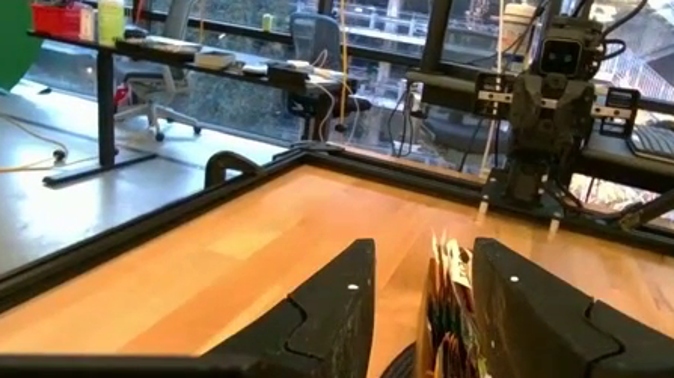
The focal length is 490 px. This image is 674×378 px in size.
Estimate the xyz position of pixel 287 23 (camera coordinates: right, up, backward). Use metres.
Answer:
(-0.353, 1.201, -3.545)

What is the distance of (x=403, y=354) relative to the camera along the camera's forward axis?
0.396 metres

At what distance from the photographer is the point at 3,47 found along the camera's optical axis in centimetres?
415.5

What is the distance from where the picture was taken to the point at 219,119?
384.2cm

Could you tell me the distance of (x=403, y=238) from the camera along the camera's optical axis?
60.8 centimetres

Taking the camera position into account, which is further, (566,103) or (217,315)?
(566,103)

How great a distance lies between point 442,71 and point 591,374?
115.9cm

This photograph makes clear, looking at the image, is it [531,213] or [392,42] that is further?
[392,42]

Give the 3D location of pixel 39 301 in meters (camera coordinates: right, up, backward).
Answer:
(-0.231, -0.088, -0.405)

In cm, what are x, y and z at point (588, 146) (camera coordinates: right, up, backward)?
(54.8, 9.2, -101.2)

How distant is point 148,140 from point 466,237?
11.183 feet

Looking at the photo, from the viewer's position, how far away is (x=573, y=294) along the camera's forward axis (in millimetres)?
75

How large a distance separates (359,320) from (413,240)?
0.546 meters

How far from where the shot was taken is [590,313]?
2.67 inches

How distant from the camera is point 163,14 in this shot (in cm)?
387.3

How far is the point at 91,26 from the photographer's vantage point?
2.408 metres

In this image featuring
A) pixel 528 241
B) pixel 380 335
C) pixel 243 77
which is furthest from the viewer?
pixel 243 77

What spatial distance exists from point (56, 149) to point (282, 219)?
3133 mm

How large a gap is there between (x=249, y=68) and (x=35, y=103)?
112.80 inches

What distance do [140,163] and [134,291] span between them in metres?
3.018

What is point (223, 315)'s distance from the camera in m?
0.419

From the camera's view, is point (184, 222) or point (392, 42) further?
point (392, 42)

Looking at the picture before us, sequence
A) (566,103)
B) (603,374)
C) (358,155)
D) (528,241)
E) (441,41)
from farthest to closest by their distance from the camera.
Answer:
(441,41), (358,155), (528,241), (566,103), (603,374)
